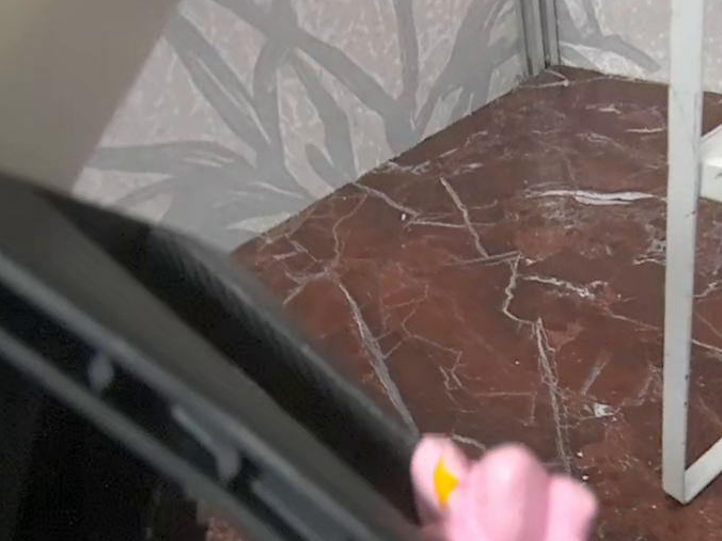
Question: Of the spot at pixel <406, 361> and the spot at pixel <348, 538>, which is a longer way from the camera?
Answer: The spot at pixel <406, 361>

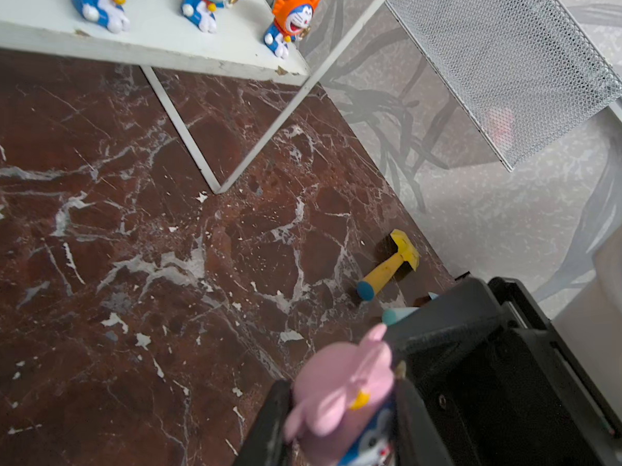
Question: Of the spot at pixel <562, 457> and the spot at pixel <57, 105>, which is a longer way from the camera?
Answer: The spot at pixel <57, 105>

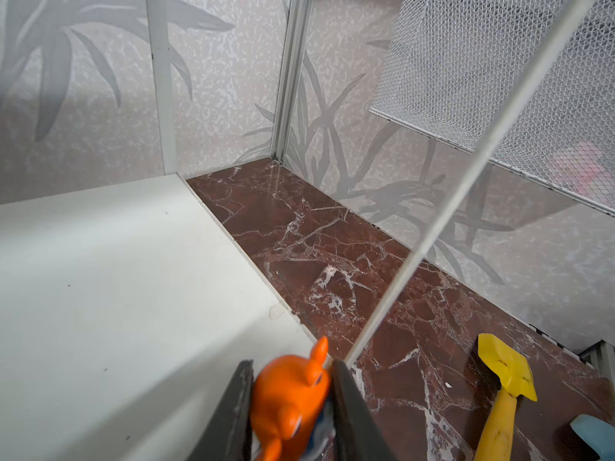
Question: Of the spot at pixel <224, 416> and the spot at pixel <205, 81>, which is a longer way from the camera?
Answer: The spot at pixel <205, 81>

